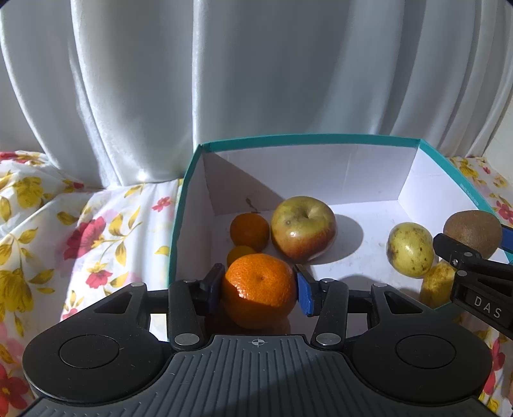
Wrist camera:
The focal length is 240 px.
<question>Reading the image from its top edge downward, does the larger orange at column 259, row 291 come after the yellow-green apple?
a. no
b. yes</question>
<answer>b</answer>
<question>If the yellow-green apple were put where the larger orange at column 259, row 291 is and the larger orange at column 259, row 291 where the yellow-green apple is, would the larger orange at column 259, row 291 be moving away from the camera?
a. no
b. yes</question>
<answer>b</answer>
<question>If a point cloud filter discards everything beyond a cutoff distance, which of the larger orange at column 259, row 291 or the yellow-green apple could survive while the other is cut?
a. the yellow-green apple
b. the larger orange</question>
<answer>b</answer>
